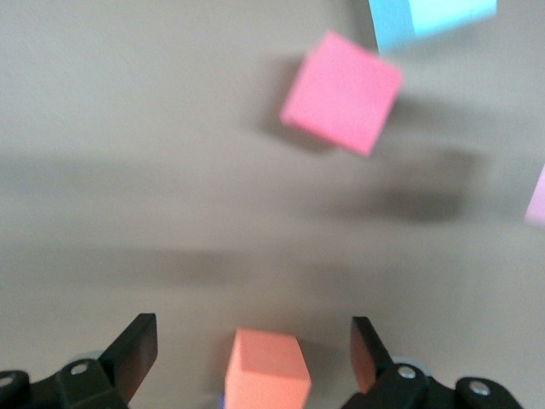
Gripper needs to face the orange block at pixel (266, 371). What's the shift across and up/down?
3 mm to the right, then 70 mm down
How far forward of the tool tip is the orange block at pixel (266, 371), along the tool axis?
81 mm
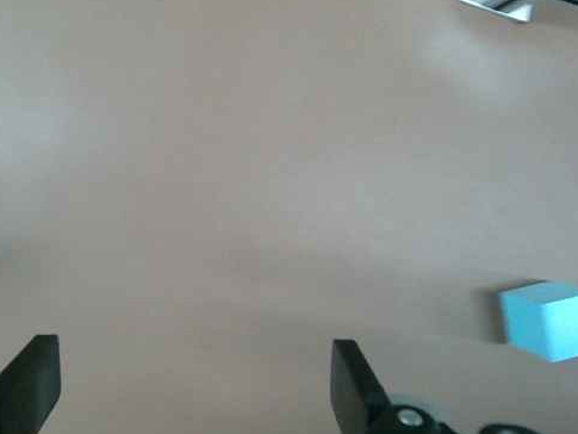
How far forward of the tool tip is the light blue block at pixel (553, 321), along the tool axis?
278 mm
